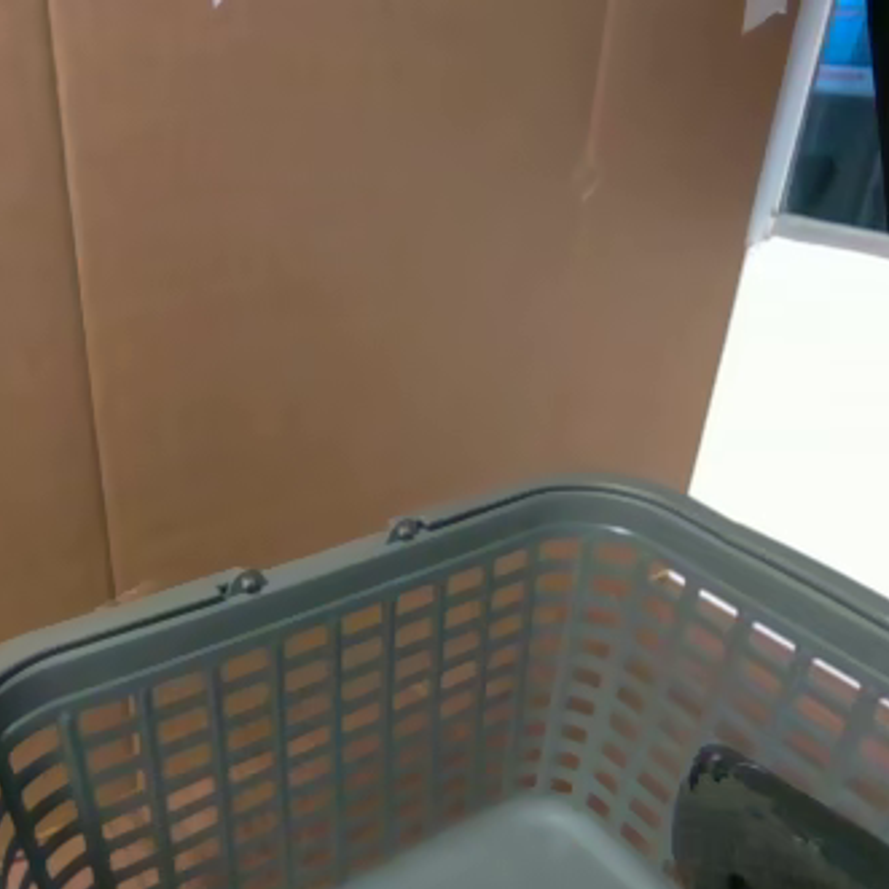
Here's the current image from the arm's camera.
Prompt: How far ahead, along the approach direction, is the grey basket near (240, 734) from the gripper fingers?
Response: About 27.5 cm

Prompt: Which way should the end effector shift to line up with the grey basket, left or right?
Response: Left

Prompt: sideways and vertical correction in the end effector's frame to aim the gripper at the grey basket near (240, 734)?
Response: 4.1 cm left, 24.0 cm down

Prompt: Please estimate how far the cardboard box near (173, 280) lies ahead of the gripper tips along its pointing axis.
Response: About 40.7 cm

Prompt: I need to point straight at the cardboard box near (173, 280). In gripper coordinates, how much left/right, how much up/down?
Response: 8.1 cm left, 3.8 cm down

